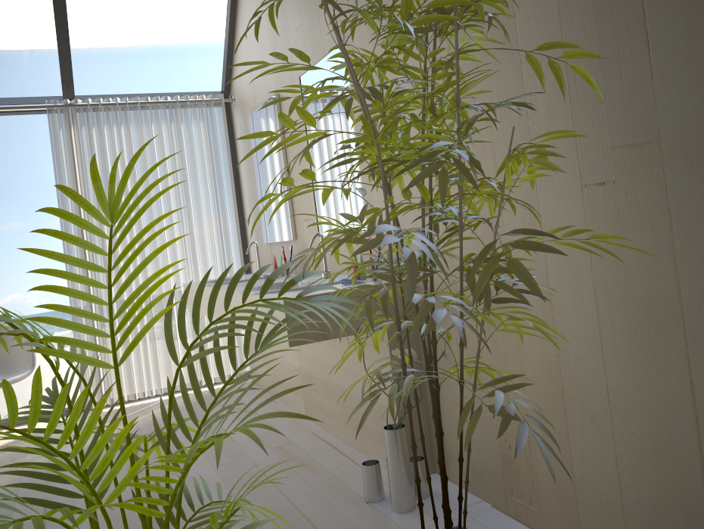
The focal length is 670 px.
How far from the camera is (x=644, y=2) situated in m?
1.44

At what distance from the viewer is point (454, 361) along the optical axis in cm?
245

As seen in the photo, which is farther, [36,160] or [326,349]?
[36,160]

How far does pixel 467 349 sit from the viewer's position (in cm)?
235

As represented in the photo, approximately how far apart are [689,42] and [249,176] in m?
3.67

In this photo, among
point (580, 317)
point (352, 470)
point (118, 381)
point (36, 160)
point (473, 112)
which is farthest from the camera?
point (36, 160)

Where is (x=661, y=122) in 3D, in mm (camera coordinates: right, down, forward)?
(685, -314, 1455)

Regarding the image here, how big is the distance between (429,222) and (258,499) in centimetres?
165

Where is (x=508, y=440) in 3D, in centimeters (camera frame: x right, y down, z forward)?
(51, 56, 219)

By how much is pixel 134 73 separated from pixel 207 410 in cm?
1448

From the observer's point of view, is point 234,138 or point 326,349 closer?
point 326,349

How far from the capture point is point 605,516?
5.98 feet

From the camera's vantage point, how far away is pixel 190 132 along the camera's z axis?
4.77 metres

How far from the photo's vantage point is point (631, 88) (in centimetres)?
152

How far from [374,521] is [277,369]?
6.40 ft

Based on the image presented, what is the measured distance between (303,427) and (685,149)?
2609 mm

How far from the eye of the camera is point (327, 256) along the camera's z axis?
351 cm

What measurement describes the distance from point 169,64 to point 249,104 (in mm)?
10976

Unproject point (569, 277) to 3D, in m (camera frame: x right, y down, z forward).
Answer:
(0.59, 0.03, 1.81)

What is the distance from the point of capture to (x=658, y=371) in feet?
5.17

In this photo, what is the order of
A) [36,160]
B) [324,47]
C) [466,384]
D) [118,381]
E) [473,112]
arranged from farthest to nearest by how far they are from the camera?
[36,160]
[324,47]
[466,384]
[473,112]
[118,381]

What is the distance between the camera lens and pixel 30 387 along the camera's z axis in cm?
1382

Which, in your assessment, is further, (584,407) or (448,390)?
(448,390)
